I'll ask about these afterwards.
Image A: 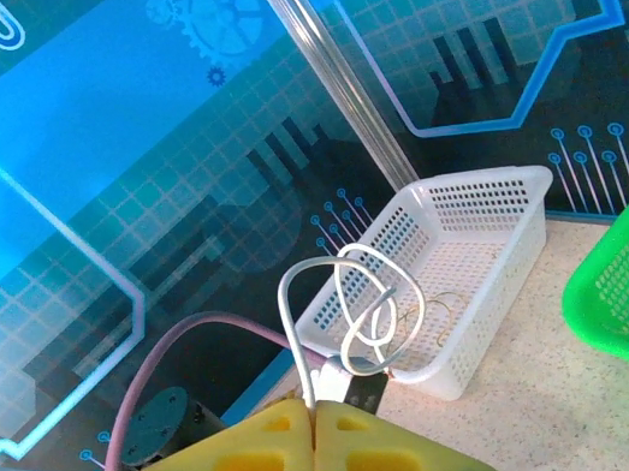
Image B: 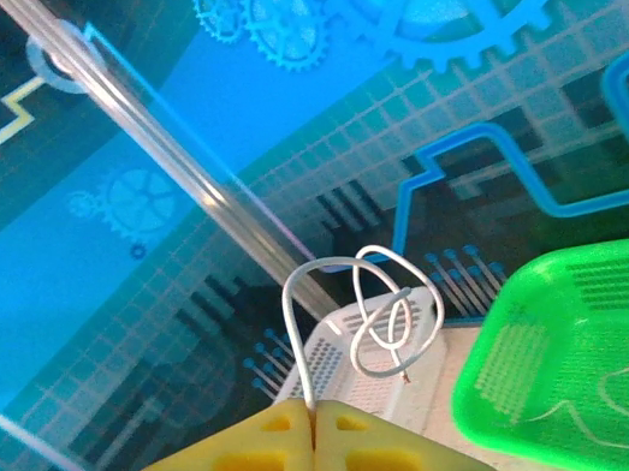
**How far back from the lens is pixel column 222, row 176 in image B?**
Somewhere near 0.884 meters.

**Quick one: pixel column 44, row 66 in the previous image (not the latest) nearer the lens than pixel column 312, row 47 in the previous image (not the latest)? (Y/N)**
Y

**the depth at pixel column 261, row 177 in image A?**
That's 0.804 meters.

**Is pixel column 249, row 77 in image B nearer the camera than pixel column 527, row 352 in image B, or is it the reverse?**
Looks like pixel column 527, row 352 in image B.

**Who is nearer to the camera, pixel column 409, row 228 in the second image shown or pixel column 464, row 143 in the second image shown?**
pixel column 464, row 143 in the second image shown

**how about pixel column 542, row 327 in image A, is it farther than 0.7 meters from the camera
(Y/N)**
N

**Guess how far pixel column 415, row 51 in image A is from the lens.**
Estimated at 0.691 meters.

